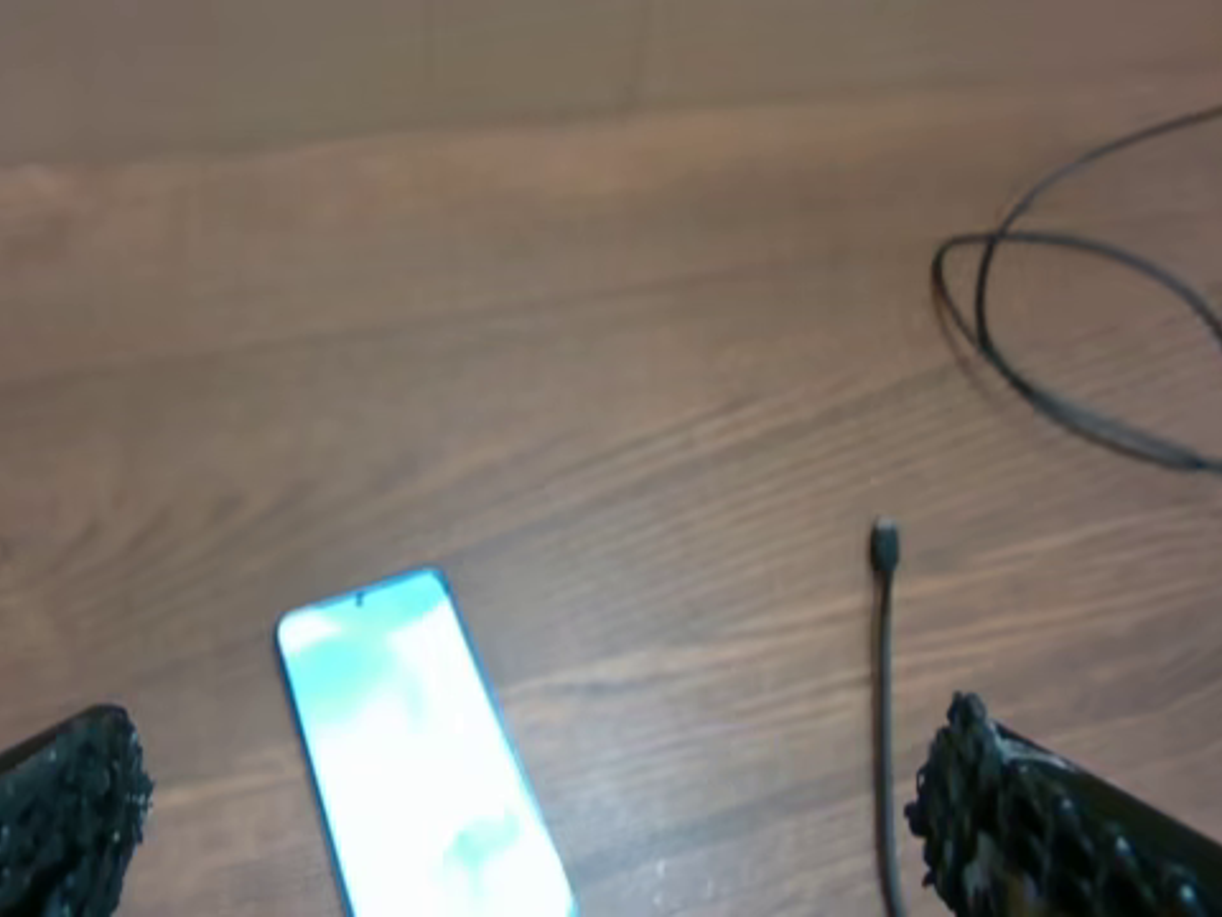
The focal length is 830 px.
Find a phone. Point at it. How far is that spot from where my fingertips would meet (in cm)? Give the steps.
Where the fingertips would meet: pixel (538, 753), depth: about 9.5 cm
Phone: pixel (439, 839), depth: about 31.0 cm
Ahead = object depth - fingertip depth = 31.0 - 9.5 = 21.5 cm
Right of the fingertips: about -3.9 cm
Down from the fingertips: about 10.9 cm
Straight-line distance = sqrt(ahead^2 + right^2 + down^2) = sqrt(21.5^2 + (-3.9)^2 + 10.9^2) = 24.4 cm
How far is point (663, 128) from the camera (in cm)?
58.2
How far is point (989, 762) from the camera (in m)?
0.086
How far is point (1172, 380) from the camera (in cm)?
50.3
